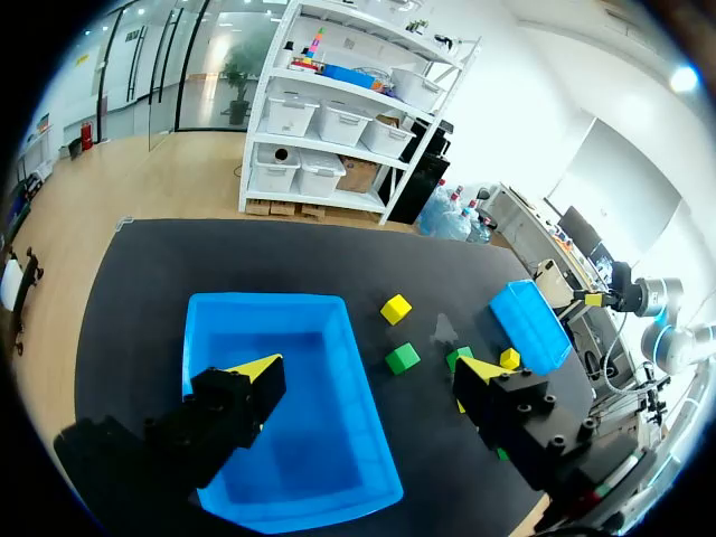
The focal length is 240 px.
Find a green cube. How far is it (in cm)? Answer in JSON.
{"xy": [404, 357], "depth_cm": 29.4}
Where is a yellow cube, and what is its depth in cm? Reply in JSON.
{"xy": [396, 308], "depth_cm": 34.8}
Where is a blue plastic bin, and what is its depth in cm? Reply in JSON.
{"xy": [523, 312], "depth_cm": 41.9}
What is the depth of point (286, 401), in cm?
22.5
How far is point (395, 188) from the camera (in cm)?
170.2
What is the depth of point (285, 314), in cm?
24.6
